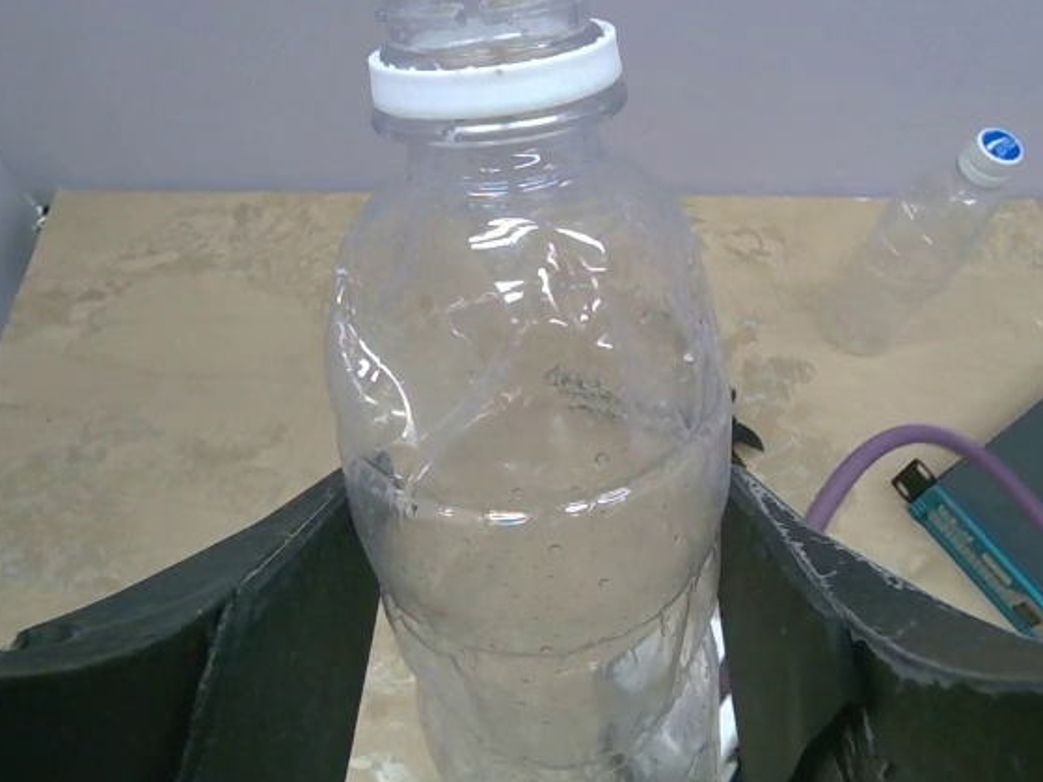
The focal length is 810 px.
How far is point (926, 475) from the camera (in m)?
0.547
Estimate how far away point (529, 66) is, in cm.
8.7
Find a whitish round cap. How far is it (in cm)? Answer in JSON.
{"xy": [991, 157], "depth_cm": 47.9}
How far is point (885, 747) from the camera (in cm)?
6.1
